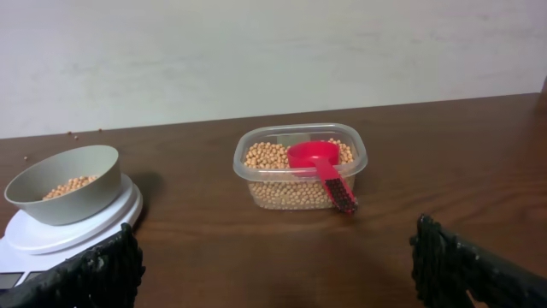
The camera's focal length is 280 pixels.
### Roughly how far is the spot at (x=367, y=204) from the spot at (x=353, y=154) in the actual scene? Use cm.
about 6.5 cm

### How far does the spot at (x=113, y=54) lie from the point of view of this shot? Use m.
about 0.562 m

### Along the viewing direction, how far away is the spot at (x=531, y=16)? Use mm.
about 535 mm

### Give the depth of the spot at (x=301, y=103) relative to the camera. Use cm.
about 61.8 cm

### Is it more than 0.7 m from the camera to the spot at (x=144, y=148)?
nope

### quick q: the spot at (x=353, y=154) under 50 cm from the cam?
yep

